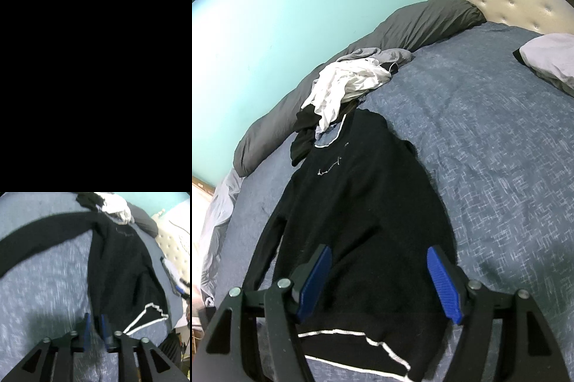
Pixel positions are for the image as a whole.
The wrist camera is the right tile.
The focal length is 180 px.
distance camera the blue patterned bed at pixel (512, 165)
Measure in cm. 20.7 cm
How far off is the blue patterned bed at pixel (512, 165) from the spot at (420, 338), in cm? 25.6 cm
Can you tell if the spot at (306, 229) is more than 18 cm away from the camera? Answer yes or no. yes
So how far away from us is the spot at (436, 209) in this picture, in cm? 23.9 cm
